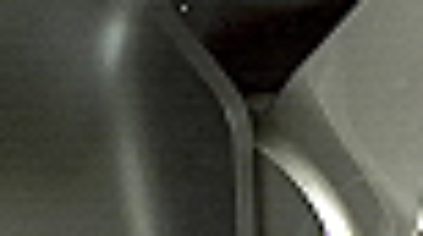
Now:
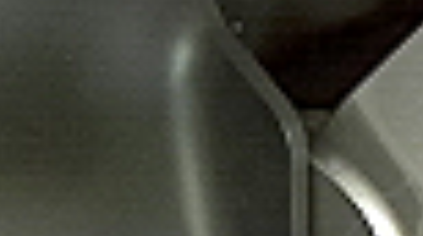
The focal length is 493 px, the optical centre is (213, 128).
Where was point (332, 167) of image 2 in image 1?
[276, 150]
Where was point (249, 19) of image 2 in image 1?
[195, 2]
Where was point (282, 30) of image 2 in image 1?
[236, 12]
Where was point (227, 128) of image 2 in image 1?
[168, 114]
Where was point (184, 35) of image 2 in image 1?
[119, 13]
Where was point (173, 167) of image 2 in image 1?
[110, 156]
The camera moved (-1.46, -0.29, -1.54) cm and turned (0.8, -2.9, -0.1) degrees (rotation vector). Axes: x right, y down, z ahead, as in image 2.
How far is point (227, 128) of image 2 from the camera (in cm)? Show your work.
Same point in image 1: (168, 114)
Lens distortion: small
With the camera's turn undone = (168, 114) rotated by (-0.8, 2.9, 0.1) degrees = (193, 121)
Parallax in x = 193 - 227 = -34 px
Pixels from centre = 193 - 213 = -20 px
Depth = (focal length × move right - pixels from centre × move ahead) / parallax = (493 × (-1.46) - (-20) × (-1.54)) / (-34) = (-719.78 - 30.8) / (-34) = -750.58 / (-34) = 22.1 cm
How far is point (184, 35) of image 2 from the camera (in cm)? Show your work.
Same point in image 1: (119, 13)
Lens distortion: small
With the camera's turn undone = (119, 13) rotated by (-0.8, 2.9, 0.1) degrees = (145, 21)
Parallax in x = 145 - 184 = -39 px
Pixels from centre = 145 - 213 = -68 px
Depth = (focal length × move right - pixels from centre × move ahead) / parallax = (493 × (-1.46) - (-68) × (-1.54)) / (-39) = (-719.78 - 104.72) / (-39) = -824.5 / (-39) = 21.1 cm
